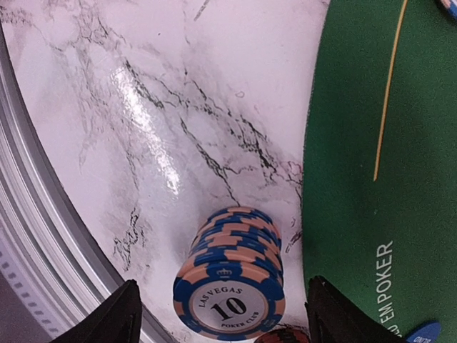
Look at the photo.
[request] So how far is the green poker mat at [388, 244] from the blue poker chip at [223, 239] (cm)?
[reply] 9.6cm
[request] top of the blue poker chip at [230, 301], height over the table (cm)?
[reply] 4.4cm
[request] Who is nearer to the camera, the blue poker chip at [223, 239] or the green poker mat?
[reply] The blue poker chip
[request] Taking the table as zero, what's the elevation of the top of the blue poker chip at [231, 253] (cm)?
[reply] 4.1cm
